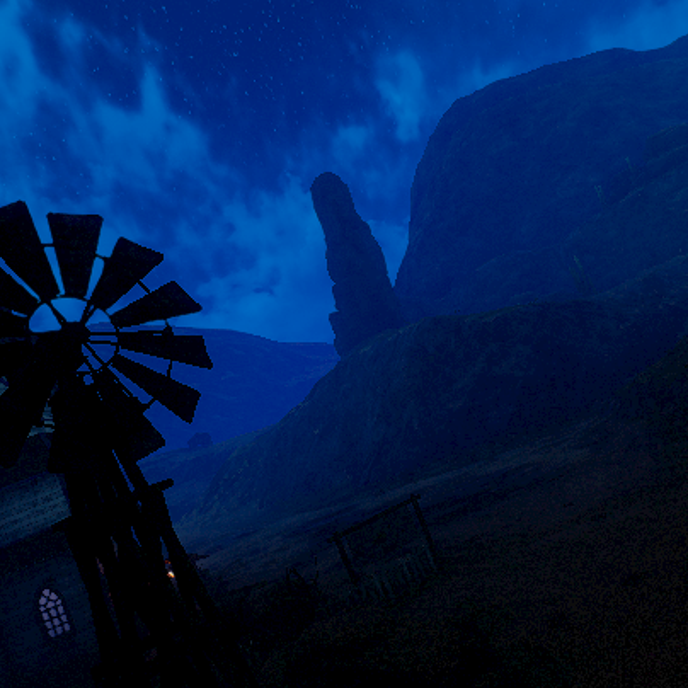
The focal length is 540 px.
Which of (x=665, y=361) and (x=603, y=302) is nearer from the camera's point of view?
(x=665, y=361)

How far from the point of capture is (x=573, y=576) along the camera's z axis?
1199 cm

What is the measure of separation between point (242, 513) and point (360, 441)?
16152 mm

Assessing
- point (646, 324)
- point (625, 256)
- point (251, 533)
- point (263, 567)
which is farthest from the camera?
point (625, 256)

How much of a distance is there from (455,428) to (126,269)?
39.3 metres

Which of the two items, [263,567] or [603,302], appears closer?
[263,567]

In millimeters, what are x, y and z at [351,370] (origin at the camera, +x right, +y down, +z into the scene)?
(1224, 3416, 65626)

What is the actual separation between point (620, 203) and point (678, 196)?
9335mm

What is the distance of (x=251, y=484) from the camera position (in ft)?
214

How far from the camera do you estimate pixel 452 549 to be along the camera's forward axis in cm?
1803

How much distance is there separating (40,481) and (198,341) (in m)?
19.0

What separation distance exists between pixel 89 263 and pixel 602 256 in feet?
242

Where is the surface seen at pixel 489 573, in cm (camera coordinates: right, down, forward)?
(408, 639, 1438)

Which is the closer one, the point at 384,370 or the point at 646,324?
the point at 646,324

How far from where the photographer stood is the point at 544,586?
12082mm

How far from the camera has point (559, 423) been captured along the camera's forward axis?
3705cm

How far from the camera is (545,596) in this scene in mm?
11546

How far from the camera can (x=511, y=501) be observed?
21.3m

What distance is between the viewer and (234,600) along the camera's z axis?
1781 cm

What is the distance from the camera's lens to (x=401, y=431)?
4691 cm

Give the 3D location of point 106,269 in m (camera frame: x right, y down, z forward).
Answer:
(-2.50, -0.76, 6.14)

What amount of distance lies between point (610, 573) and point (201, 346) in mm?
10333

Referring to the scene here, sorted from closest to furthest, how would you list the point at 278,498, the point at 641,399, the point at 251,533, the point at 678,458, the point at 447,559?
the point at 447,559 < the point at 678,458 < the point at 641,399 < the point at 251,533 < the point at 278,498
